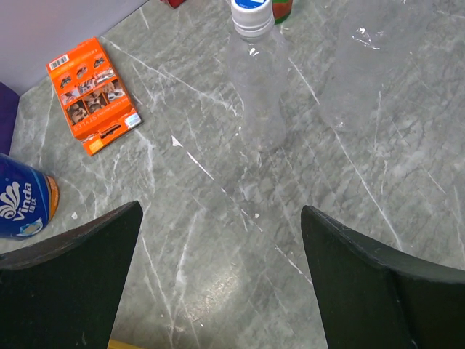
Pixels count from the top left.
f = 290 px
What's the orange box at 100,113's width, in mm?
around 101 millimetres

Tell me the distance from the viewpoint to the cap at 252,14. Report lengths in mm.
around 205 millimetres

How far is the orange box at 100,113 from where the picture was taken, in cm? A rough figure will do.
around 43 centimetres

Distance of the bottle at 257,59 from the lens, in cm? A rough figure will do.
around 24 centimetres

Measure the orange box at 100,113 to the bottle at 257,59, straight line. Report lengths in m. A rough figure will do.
around 0.29 metres

